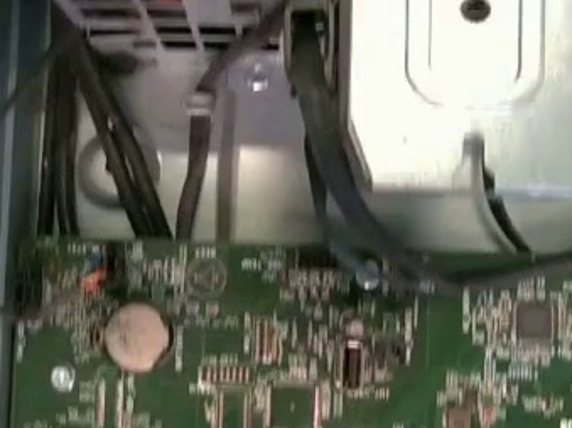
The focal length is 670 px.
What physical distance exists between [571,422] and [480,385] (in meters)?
0.030

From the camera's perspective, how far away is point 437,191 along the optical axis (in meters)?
0.131

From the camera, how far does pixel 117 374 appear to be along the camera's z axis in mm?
206

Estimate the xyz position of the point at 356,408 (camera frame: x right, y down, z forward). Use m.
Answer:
(0.022, 0.060, 0.207)

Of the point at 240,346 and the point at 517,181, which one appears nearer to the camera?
the point at 517,181

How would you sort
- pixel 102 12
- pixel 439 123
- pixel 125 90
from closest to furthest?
pixel 439 123, pixel 102 12, pixel 125 90

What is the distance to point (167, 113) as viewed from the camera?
22.9 cm

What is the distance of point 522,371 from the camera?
21.0 cm

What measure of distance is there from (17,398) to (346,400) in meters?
0.103

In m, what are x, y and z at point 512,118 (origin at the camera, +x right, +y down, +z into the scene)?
(0.043, -0.018, 0.131)

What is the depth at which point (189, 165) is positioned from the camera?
0.741 feet

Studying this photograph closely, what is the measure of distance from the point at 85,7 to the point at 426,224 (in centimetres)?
12.5

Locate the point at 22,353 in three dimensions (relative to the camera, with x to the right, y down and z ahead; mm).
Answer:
(-83, 44, 206)

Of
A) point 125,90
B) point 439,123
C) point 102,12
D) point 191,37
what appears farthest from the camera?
point 125,90

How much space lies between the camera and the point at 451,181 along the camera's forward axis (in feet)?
0.430

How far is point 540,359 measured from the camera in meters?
0.210

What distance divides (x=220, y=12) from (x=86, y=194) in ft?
0.265

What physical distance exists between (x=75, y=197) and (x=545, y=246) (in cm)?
15.9

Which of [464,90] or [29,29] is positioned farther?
[29,29]

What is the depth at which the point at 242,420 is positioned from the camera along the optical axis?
0.676 feet

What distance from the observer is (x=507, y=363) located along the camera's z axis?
21.0 cm

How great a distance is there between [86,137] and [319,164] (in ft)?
0.368

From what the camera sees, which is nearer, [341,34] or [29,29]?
[341,34]
